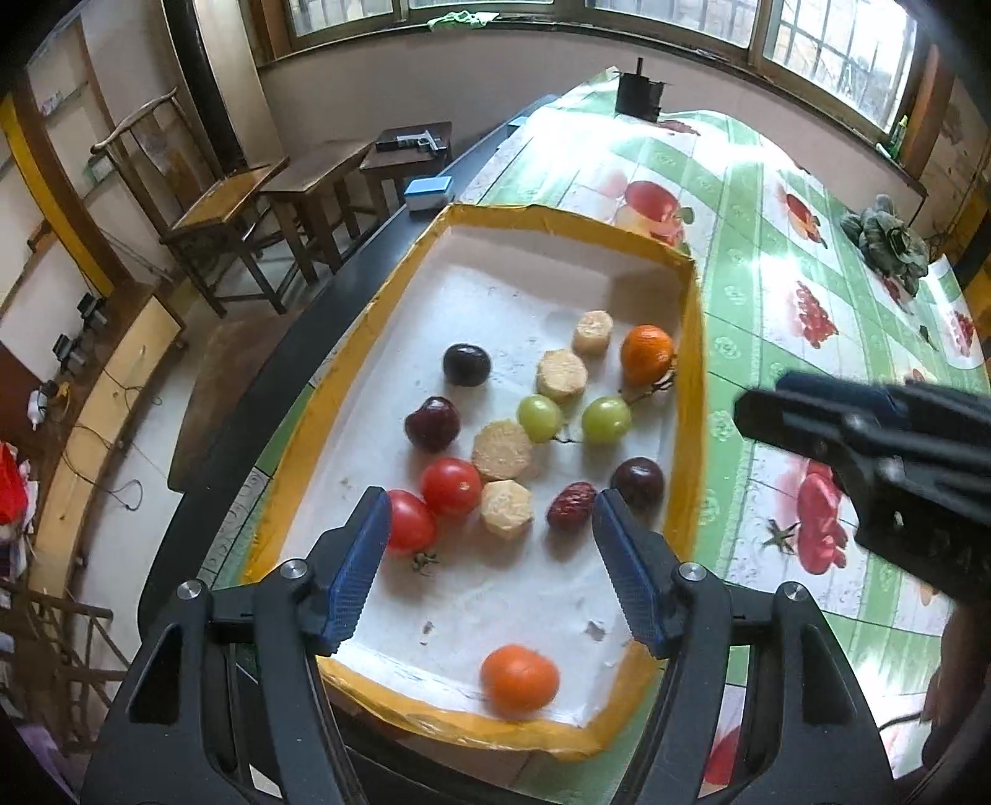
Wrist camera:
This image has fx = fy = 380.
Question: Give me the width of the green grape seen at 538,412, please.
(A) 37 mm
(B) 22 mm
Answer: B

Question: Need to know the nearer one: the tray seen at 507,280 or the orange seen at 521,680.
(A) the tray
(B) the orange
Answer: B

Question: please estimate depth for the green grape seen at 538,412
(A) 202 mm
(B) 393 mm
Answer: A

